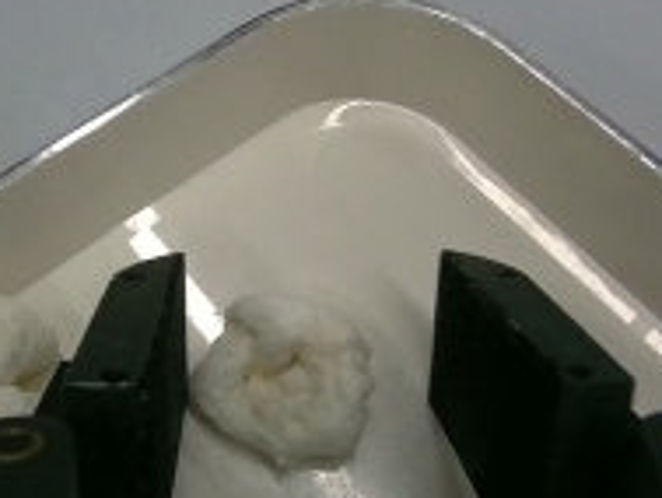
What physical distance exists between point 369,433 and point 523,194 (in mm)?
48

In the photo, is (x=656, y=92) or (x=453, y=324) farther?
(x=656, y=92)

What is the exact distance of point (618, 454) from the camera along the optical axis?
0.231 ft

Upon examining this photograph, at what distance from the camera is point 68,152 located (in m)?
0.11

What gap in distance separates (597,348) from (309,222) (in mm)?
61

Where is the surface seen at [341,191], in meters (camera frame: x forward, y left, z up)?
(0.129, -0.001, 0.010)

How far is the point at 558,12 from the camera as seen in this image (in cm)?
15.4

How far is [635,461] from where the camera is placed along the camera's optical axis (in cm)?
6.7

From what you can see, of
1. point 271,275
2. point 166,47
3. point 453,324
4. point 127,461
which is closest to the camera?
point 127,461

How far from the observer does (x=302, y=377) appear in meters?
0.10

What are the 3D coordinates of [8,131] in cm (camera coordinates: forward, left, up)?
(13.3, 5.9, 2.1)

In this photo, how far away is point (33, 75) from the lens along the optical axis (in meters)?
0.14

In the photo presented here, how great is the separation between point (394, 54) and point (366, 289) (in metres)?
0.04

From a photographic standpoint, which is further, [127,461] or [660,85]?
[660,85]

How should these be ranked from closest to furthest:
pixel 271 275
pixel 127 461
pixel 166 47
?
pixel 127 461, pixel 271 275, pixel 166 47

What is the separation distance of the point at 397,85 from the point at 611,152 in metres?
0.04

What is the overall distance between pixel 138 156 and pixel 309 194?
0.096ft

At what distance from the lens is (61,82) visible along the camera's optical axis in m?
0.14

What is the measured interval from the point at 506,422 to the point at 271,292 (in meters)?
0.05

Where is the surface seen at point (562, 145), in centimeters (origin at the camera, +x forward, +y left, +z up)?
(12.2, -3.5, 1.6)

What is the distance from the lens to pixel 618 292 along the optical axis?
0.12 m

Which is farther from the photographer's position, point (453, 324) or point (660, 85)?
point (660, 85)

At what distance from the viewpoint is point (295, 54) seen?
0.13 m
